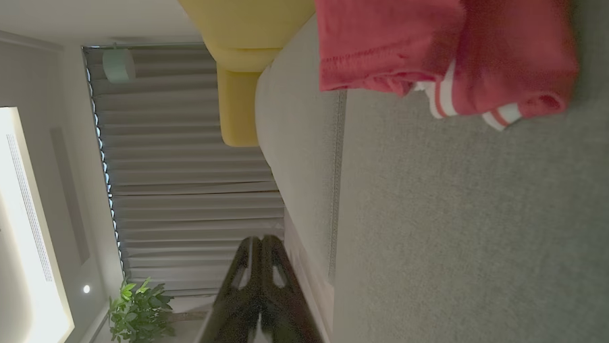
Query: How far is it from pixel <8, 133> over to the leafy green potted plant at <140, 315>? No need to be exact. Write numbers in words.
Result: one hundred ninety-four centimetres
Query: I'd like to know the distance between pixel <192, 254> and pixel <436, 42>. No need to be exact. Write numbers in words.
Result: four hundred four centimetres
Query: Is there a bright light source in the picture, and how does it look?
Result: Yes, a large rectangular ceiling light is glowing so brightly that it looks washed out.
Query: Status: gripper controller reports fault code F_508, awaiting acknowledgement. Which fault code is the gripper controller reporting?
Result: The gripper controller is reporting fault code F_508.
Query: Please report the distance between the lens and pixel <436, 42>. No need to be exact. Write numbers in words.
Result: fourteen centimetres
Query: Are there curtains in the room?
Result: Yes, long grey curtains hang in the background.
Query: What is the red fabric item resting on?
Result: A grey upholstered surface, like a sofa
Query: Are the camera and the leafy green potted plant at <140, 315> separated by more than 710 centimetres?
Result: no
